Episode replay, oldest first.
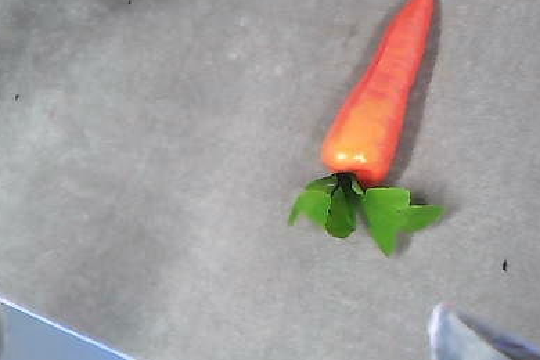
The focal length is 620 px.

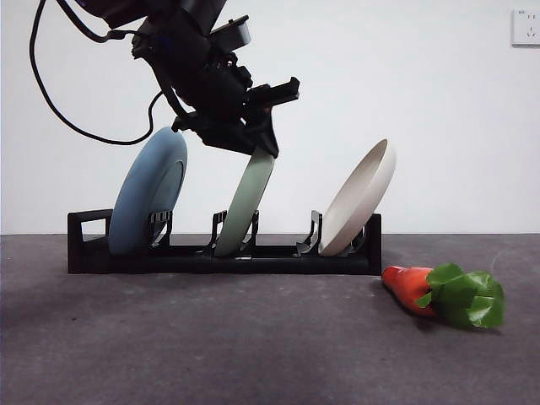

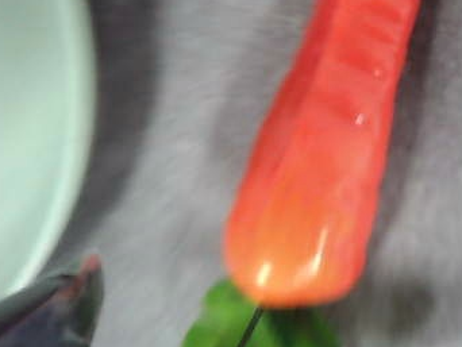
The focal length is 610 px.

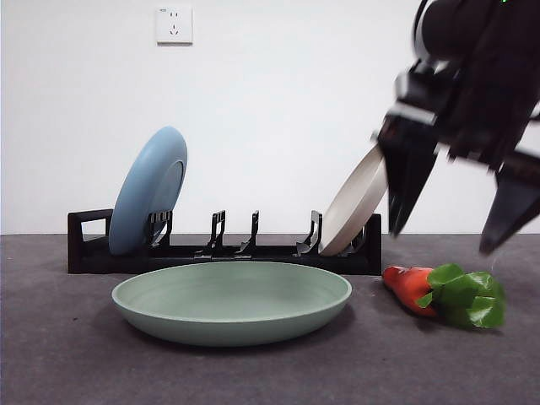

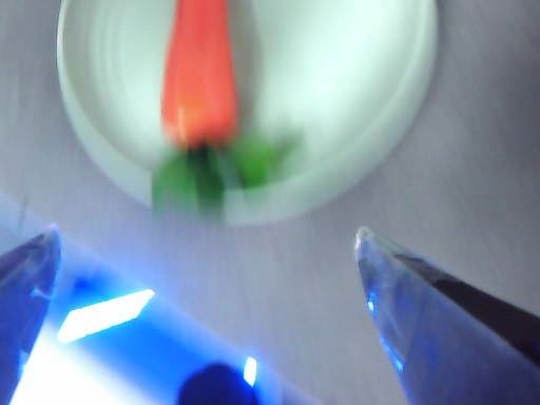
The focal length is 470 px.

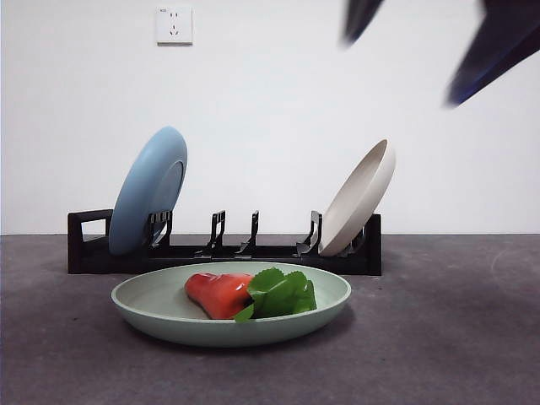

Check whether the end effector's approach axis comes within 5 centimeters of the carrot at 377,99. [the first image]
No
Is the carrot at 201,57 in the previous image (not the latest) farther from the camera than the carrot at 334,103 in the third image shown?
Yes
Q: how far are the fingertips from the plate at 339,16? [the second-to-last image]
17.4 centimeters
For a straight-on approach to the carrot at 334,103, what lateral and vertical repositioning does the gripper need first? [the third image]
0.5 centimeters right, 2.5 centimeters up
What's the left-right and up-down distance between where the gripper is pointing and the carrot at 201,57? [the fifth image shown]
0.5 centimeters left, 2.9 centimeters up
